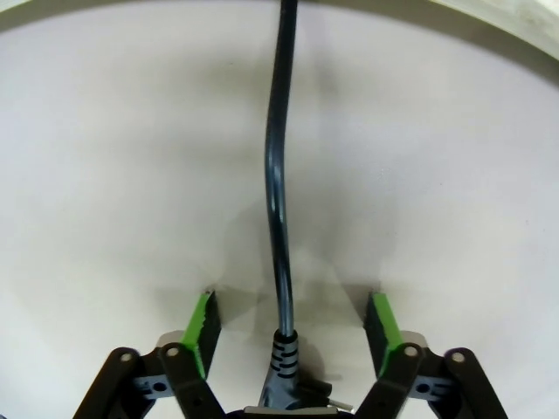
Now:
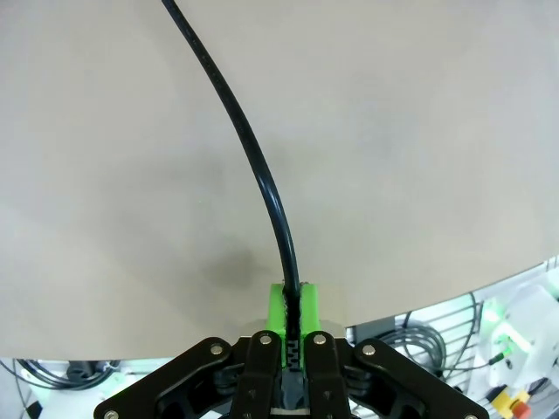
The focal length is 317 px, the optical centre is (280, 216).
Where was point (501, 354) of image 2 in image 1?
out of view
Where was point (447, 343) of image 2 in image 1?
out of view
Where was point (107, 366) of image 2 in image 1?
out of view
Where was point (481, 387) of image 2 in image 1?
out of view
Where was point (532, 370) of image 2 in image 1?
out of view
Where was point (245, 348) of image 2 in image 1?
on the gripper
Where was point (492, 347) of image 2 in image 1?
out of view
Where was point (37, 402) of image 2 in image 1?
out of view
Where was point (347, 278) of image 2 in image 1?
out of view
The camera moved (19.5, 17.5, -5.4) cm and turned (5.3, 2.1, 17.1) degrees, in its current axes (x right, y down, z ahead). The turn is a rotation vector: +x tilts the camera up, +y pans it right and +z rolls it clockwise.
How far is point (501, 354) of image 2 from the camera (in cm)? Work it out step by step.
In image 1: out of view, so can't triangulate
Estimated depth ≈ 42.1 cm
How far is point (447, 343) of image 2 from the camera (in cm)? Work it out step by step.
In image 1: out of view, so can't triangulate
Estimated depth ≈ 45.6 cm
